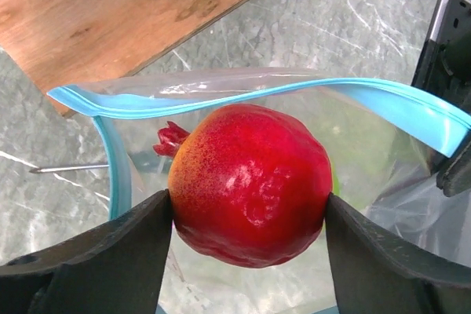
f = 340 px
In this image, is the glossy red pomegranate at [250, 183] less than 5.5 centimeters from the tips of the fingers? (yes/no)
Yes.
